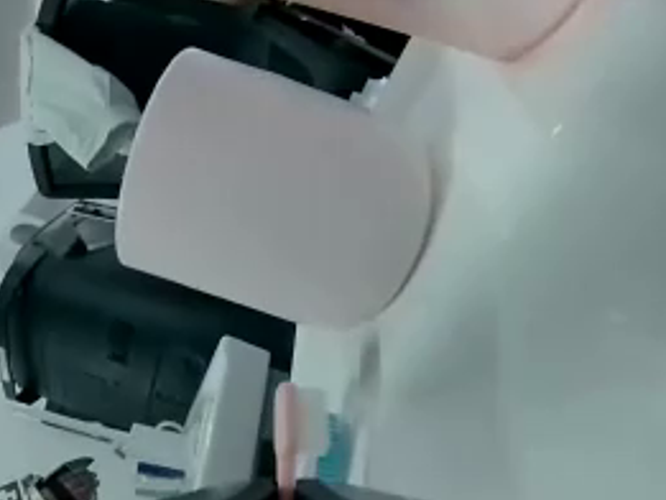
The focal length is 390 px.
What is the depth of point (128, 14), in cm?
56.5
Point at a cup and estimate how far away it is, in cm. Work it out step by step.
Position in the image: (264, 192)
Edge pixels: (134, 148), (422, 244)
Span in the image = sqrt((422 - 134)^2 + (244 - 148)^2) = 304 px
Physical span ≈ 9.1 cm
Depth = focal length * physical span / span in the image = 390 * 9.1 / 304 = 11.7 cm
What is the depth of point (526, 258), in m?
0.077
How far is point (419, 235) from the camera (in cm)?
11.8
